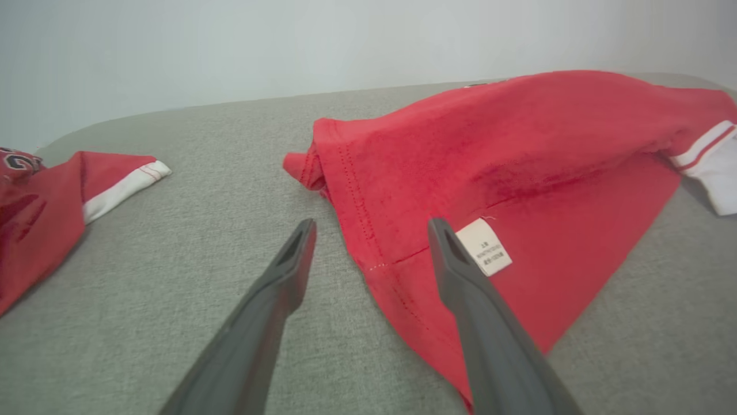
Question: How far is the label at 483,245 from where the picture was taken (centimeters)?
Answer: 16.5 cm, roughly.

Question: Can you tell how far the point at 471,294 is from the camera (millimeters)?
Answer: The point at 471,294 sits about 78 mm away.

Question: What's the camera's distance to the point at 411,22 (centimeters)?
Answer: Maybe 49.3 cm.

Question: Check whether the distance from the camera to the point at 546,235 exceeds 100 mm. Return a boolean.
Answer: True

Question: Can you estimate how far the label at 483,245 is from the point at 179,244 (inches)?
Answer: I'd say 7.6 in.

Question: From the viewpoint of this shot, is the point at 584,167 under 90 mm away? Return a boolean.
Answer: False

